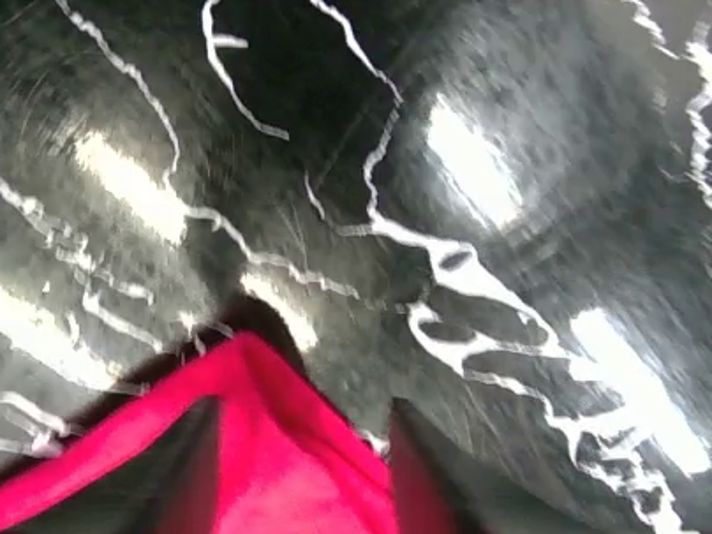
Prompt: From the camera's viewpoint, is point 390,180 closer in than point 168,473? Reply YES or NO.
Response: NO

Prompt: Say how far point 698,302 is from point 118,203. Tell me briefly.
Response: About 130 mm apart.

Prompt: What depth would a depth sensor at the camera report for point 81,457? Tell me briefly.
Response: 173 mm.

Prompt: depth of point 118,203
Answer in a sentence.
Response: The depth is 138 mm.

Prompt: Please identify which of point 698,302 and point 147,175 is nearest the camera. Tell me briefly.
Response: Point 147,175, by the look of it.

